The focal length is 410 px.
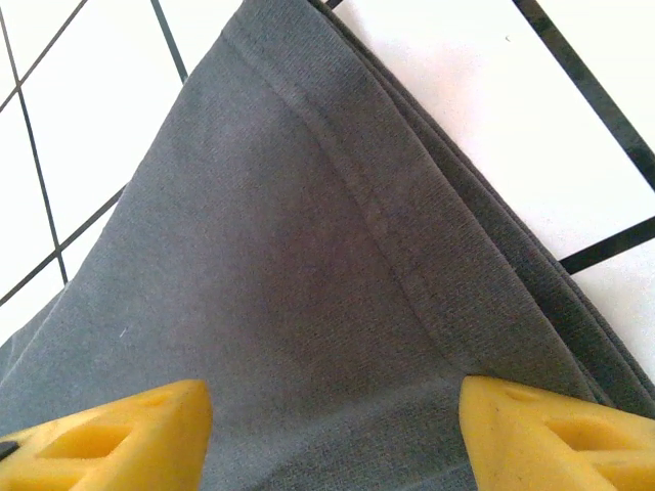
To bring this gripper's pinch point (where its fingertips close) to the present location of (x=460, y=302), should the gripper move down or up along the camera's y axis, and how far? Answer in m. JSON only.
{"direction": "up", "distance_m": 0.022}

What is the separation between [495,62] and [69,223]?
0.603ft

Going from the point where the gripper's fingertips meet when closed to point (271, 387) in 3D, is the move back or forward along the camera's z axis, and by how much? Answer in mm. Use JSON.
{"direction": "forward", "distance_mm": 34}

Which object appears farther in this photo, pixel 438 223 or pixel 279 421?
pixel 279 421

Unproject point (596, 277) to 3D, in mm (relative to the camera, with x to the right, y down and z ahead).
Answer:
(59, 6, 88)

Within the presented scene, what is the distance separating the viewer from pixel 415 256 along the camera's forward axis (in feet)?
0.341

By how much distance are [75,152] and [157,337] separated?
3.91 inches

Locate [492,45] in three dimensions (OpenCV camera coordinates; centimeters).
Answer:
(4.2, -5.1, 10.1)

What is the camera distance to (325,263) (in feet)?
0.387

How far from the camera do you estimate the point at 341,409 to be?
117 mm

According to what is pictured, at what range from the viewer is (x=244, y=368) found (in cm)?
13.2

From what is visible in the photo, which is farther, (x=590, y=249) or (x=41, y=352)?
(x=41, y=352)

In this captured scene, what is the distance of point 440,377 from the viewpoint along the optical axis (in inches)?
4.02

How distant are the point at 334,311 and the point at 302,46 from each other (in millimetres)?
79

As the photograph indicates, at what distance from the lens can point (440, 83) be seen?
0.350 feet

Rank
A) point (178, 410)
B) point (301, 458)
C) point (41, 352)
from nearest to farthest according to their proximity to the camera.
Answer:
1. point (178, 410)
2. point (301, 458)
3. point (41, 352)

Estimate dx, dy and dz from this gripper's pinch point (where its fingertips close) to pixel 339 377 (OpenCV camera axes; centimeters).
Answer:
(0.1, 0.2, 2.3)

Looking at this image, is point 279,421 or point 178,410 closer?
point 178,410

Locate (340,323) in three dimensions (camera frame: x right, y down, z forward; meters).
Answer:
(0.004, 0.021, 0.115)

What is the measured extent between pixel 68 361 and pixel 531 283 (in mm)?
178

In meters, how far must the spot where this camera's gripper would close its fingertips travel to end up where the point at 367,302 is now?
0.029

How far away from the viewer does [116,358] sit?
0.160 m

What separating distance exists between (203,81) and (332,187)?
0.064 m

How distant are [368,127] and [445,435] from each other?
0.083 meters

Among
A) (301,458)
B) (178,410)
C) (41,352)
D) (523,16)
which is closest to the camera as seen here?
(178,410)

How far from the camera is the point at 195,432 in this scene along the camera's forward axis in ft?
0.275

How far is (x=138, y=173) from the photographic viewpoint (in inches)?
5.95
